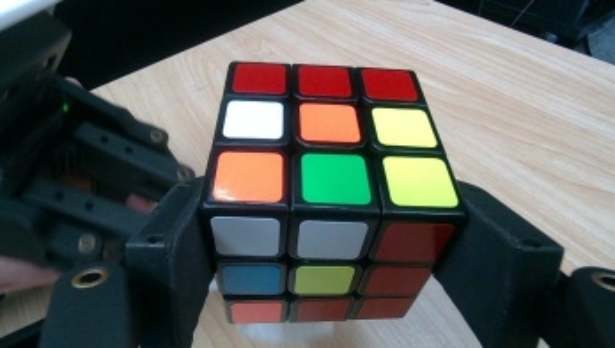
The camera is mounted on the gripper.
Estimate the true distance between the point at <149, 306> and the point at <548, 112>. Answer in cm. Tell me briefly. A straight line from the point at <149, 306> to the point at <548, 112> would be 31.6cm long.
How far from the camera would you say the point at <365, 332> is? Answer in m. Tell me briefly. The estimated depth of the point at <365, 332> from the camera is 0.193m.
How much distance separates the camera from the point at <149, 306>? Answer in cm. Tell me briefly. The depth of the point at <149, 306> is 6.2cm.
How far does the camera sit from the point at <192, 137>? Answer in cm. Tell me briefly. The z-distance from the camera to the point at <192, 137> is 31.6cm.
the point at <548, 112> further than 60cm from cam no
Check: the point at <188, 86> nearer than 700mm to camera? yes
